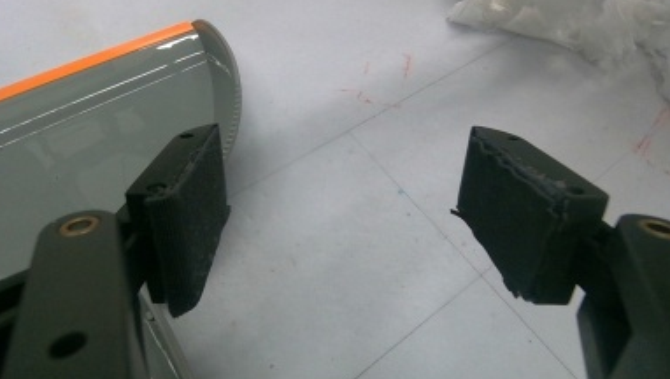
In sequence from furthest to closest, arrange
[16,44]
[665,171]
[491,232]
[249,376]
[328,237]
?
1. [16,44]
2. [665,171]
3. [328,237]
4. [249,376]
5. [491,232]

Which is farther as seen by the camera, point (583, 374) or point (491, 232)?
point (583, 374)

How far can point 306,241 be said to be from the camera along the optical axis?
0.166 meters

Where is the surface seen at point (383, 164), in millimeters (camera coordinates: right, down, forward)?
(23, -13, 188)

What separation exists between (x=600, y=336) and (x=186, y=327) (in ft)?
0.436

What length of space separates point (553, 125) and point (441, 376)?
14.3 cm

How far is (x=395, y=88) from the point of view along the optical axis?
0.214 metres

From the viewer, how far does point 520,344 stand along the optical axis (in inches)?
5.87

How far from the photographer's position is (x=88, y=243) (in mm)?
70

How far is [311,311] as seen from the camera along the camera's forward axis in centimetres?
15.2

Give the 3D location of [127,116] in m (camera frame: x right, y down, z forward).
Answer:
(-0.108, -0.038, 0.192)

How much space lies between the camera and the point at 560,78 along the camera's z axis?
0.728ft

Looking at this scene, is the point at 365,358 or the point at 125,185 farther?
the point at 125,185

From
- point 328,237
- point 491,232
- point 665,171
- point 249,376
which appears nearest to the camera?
point 491,232

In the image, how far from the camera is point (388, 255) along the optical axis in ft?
0.541

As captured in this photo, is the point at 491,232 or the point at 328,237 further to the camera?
the point at 328,237

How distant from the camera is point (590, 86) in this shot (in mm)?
219

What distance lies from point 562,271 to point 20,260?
0.633 feet

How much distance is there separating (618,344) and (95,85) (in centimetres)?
23.8

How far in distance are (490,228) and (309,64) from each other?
155 millimetres

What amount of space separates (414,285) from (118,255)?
0.393 ft

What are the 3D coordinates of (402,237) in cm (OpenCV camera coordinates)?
(3.0, 2.1, 16.9)

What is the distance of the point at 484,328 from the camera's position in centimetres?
15.2
